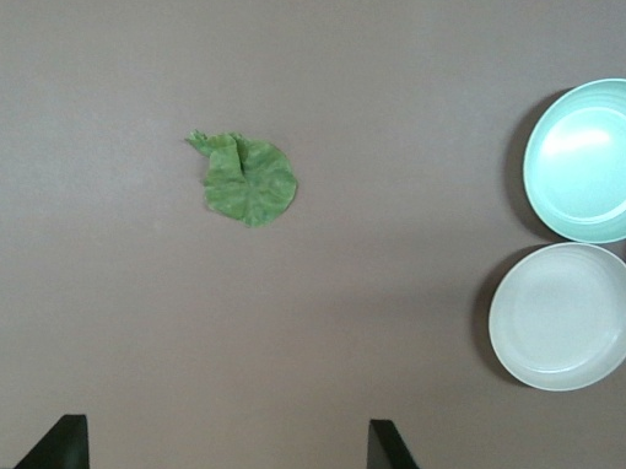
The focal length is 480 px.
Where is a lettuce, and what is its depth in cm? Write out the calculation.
Position in the image: (249, 182)
Endpoints: (234, 133), (260, 225)
Apparent size = sqrt((260 - 234)^2 + (225 - 133)^2) = 96 px
True size ≈ 11.9 cm
Depth = focal length * true size / apparent size = 480 * 11.9 / 96 = 59.5 cm
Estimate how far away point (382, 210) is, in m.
0.611
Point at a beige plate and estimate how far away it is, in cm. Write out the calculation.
Position in the image: (565, 318)
Endpoints: (565, 243), (565, 391)
Apparent size = 391 - 243 = 148 px
True size ≈ 19.9 cm
Depth = focal length * true size / apparent size = 480 * 19.9 / 148 = 64.5 cm
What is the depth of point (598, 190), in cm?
60.2
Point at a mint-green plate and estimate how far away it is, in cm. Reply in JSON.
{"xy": [591, 158], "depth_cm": 59.6}
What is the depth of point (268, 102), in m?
0.589
